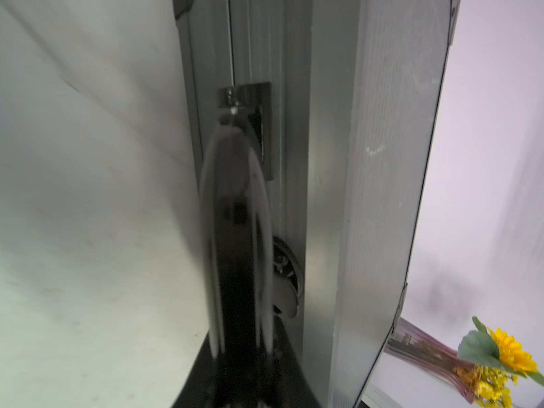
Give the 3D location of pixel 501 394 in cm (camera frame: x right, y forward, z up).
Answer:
(43.3, 48.6, -33.8)

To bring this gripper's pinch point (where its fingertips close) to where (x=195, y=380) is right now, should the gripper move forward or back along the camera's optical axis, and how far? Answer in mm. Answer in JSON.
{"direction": "back", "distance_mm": 41}

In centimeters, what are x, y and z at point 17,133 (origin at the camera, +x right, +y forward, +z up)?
(-10.3, 8.2, 2.7)

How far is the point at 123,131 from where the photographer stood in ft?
0.364

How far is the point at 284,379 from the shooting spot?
5.8 cm

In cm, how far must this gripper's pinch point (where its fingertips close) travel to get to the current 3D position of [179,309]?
8.8

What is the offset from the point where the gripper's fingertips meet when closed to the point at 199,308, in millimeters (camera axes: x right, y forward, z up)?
(-47, 79, -27)

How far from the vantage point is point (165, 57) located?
0.121 m

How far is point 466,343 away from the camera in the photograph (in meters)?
0.469

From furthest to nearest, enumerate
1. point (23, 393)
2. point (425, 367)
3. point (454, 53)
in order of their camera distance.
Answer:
point (425, 367)
point (454, 53)
point (23, 393)

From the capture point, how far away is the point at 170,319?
0.507 feet

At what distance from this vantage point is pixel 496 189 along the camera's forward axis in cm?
47.7

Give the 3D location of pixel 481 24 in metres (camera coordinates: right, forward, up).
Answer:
(0.329, 0.395, 0.267)

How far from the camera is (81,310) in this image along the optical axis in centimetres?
11.1

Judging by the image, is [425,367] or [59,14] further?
[425,367]

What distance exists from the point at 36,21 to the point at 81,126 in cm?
3.8

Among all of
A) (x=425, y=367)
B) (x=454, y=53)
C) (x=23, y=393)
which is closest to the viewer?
(x=23, y=393)

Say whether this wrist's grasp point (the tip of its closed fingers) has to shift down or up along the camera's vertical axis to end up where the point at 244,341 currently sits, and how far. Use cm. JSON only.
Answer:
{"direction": "up", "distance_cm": 1.8}

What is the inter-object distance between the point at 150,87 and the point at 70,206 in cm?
7.0

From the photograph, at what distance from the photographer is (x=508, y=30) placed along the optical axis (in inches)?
15.09

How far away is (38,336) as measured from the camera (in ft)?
0.323

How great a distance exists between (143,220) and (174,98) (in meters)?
0.070

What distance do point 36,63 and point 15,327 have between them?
10.7 cm

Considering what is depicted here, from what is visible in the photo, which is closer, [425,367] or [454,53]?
[454,53]

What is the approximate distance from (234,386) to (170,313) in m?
0.119

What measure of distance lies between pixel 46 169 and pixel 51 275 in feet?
0.153

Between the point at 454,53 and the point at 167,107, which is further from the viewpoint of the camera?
the point at 454,53
